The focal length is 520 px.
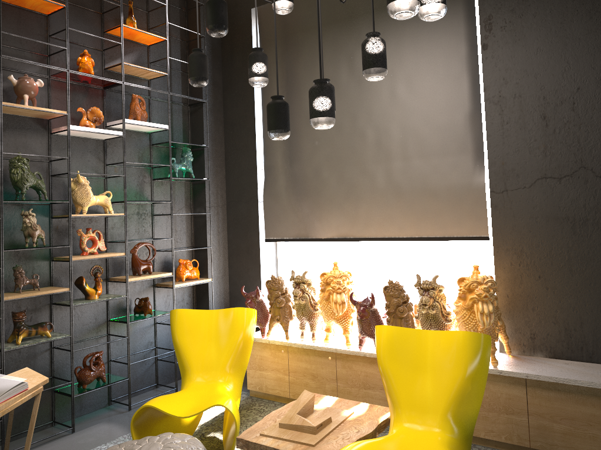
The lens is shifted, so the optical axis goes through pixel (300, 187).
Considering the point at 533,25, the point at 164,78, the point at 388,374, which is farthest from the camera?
the point at 164,78

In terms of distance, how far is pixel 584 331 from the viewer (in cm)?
336

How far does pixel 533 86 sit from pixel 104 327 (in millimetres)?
3874

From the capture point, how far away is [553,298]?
3.48m

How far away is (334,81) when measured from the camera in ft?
15.6

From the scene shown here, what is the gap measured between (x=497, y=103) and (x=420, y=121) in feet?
2.32

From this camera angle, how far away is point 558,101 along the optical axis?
3.48m

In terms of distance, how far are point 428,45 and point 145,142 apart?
2.69m

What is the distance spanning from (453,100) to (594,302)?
1.77 meters

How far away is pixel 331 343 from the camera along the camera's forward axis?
4.10 metres

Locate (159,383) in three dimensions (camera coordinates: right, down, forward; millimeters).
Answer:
(-1318, 1834, 4848)

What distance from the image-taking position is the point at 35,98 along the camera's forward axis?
3.89m

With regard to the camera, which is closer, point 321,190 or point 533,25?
point 533,25

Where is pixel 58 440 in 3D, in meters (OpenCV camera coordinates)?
(-1.75, 1.83, 3.74)

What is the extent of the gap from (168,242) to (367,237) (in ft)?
6.37

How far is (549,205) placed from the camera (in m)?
3.50

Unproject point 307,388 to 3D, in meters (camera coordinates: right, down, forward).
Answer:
(0.06, 1.59, 4.11)

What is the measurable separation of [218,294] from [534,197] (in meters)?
3.17

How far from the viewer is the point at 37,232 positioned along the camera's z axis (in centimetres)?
376

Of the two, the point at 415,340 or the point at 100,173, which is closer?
the point at 415,340

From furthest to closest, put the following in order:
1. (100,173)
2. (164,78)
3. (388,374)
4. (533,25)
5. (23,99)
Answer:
(164,78) > (100,173) > (23,99) > (533,25) > (388,374)

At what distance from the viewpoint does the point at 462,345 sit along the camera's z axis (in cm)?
275
